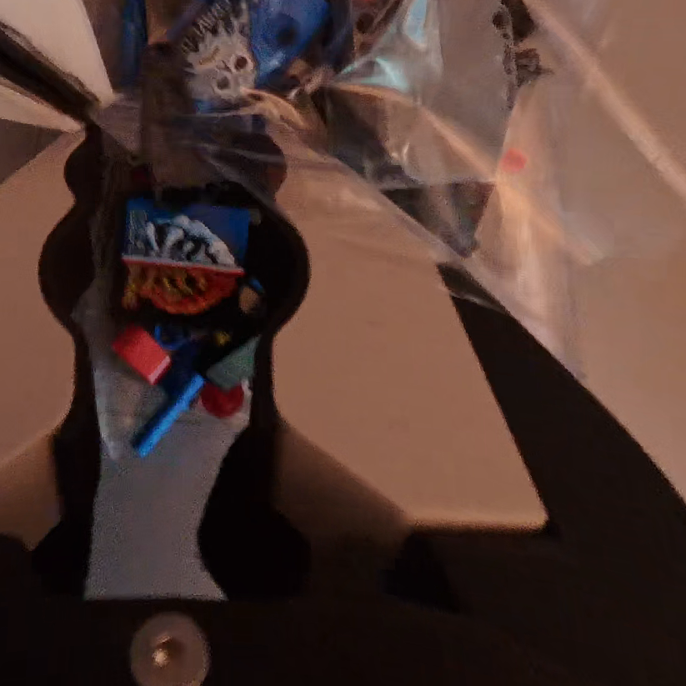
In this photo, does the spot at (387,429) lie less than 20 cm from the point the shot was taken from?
Yes.
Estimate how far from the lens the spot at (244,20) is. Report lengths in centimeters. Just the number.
13.7
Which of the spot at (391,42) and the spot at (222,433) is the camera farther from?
spot at (222,433)
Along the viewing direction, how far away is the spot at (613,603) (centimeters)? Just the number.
7.0
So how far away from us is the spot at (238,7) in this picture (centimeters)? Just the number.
13.8
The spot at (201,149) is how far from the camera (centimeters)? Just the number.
13.4
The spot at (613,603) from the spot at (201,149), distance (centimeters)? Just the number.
10.2
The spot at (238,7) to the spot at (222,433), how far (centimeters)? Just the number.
11.0
